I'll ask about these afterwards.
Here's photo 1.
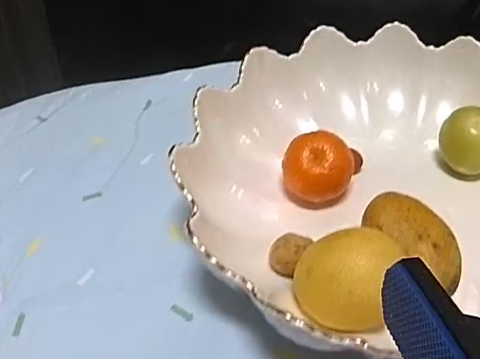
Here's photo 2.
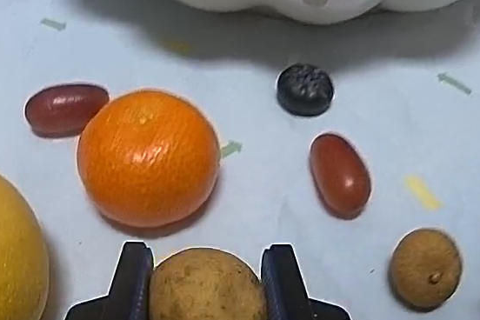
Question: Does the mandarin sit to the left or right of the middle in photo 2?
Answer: left

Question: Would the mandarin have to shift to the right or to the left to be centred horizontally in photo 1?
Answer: left

